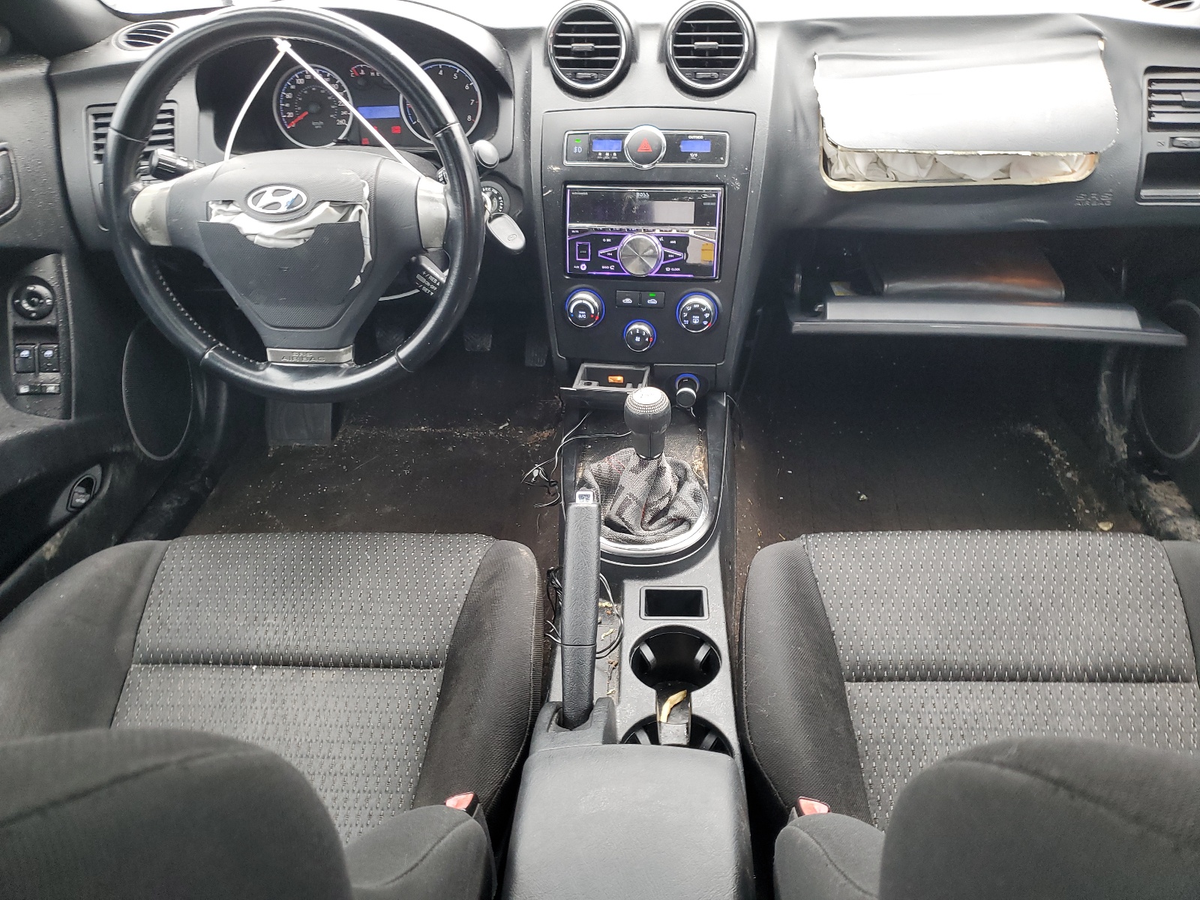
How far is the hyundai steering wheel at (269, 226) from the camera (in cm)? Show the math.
Endpoints: (297, 7), (297, 401)
Actual size ≈ 40.5 cm
Apparent size = 401 − 7 = 394 px
Focal length ≈ 900 px
Distance from the camera = focal length × actual size ÷ apparent size = 900 × 40.5 ÷ 394 = 92.5 cm
